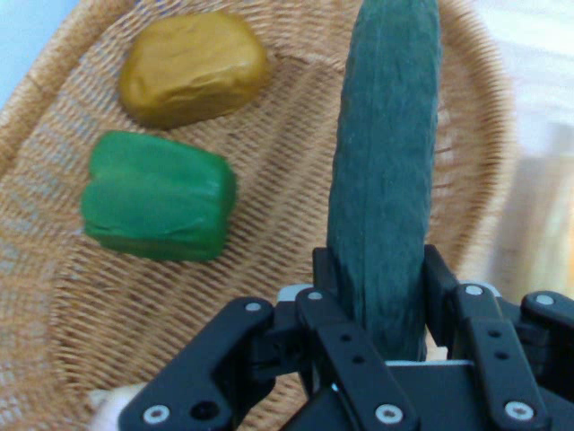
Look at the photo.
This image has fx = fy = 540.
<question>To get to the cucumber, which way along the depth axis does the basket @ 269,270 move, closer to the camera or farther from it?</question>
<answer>Closer</answer>
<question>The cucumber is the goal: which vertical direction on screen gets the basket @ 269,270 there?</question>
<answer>Up</answer>
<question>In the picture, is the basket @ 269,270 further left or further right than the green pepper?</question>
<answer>Right</answer>
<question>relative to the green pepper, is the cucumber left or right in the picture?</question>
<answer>Right</answer>
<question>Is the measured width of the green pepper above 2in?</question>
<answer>Yes</answer>
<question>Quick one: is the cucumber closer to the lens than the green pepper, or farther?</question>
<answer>Closer</answer>
